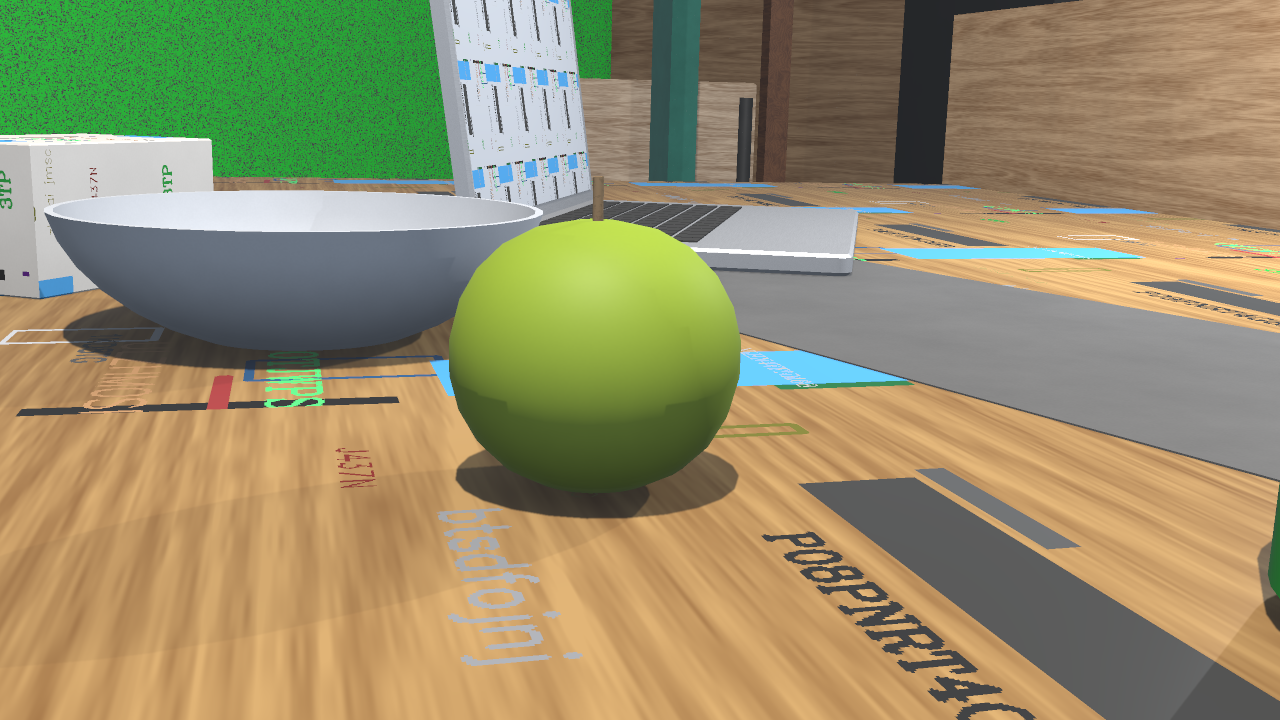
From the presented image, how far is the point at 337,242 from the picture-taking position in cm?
40.7

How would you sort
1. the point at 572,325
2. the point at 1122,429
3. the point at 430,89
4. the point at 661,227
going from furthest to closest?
the point at 430,89 → the point at 661,227 → the point at 1122,429 → the point at 572,325

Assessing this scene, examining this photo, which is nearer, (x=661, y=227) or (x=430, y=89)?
(x=661, y=227)

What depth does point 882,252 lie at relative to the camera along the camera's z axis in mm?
821

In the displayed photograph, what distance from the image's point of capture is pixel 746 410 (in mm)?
387

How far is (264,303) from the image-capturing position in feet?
1.372

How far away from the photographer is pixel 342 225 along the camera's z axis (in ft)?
1.869

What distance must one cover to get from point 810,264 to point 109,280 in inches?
14.92

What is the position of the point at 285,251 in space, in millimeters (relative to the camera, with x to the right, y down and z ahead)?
(-112, -34, 404)

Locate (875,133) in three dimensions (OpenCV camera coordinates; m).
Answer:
(0.578, -0.556, 3.151)

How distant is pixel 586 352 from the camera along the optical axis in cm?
26.9

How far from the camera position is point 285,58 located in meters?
2.909

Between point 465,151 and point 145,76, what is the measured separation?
87.13 inches

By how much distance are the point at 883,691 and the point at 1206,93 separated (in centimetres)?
109.0

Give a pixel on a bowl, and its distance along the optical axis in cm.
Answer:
[287,268], 40.8 cm

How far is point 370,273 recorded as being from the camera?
1.371ft

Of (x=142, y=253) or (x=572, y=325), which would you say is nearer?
(x=572, y=325)

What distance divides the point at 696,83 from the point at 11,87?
1319mm
